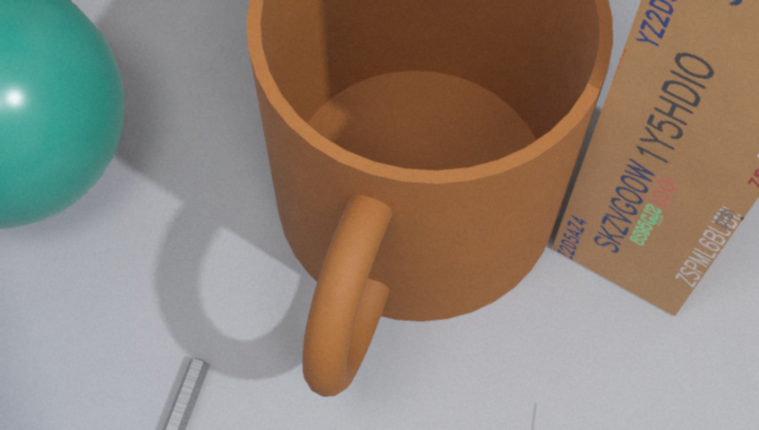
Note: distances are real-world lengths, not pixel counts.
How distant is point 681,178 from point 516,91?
82 mm

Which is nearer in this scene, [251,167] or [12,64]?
[12,64]

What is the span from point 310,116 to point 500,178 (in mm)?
106

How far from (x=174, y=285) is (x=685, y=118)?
14.9 cm

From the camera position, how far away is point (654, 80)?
229 mm

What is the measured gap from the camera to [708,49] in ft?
0.696

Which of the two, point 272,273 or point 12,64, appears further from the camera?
point 272,273

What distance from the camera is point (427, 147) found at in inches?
12.89

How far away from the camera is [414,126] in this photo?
33.0 cm

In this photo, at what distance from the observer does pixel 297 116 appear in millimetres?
239

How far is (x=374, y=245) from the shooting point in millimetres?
240

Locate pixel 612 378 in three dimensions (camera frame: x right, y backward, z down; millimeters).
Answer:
(62, -303, 44)

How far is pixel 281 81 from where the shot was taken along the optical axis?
29.1cm

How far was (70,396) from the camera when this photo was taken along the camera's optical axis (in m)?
0.300

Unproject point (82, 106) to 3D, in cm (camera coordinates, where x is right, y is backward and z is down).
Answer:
(-7.4, -28.1, -2.7)

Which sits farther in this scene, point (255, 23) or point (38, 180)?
point (38, 180)

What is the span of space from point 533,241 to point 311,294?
0.064m
